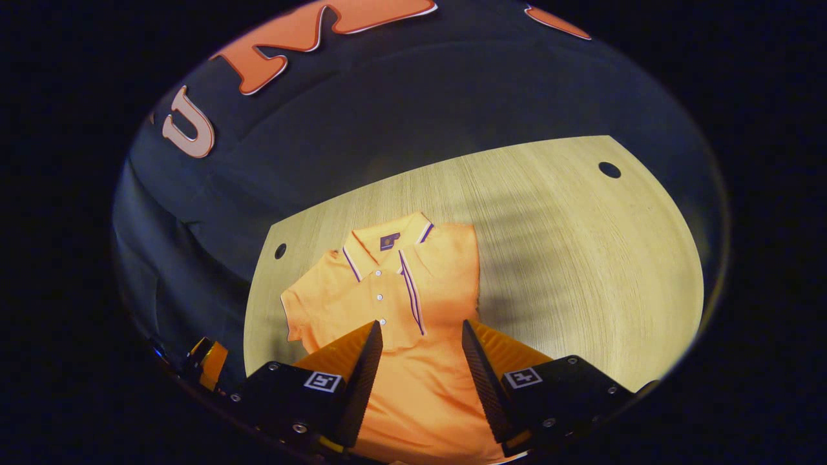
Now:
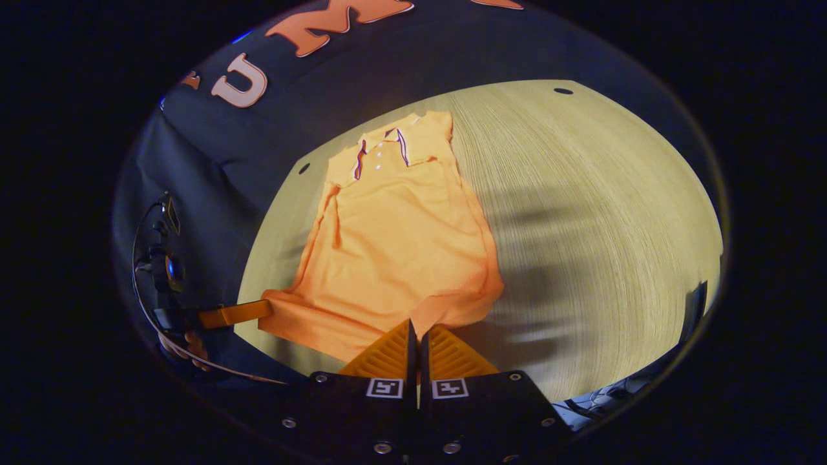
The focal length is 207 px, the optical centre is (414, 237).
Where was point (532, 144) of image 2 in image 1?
[578, 321]
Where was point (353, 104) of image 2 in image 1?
[332, 168]
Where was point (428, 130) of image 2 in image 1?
[449, 266]
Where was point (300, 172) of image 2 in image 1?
[275, 250]
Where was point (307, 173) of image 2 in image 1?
[284, 261]
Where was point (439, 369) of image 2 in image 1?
on the gripper
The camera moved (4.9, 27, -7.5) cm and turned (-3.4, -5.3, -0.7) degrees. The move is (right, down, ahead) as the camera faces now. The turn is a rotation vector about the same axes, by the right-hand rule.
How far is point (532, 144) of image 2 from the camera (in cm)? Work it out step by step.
Same point in image 1: (578, 321)
Lens distortion: too large to triangulate
Depth by eye ≈ 24.2 cm
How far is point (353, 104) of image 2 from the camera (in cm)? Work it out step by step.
Same point in image 1: (332, 168)
Lens distortion: too large to triangulate
Depth by eye ≈ 51.2 cm
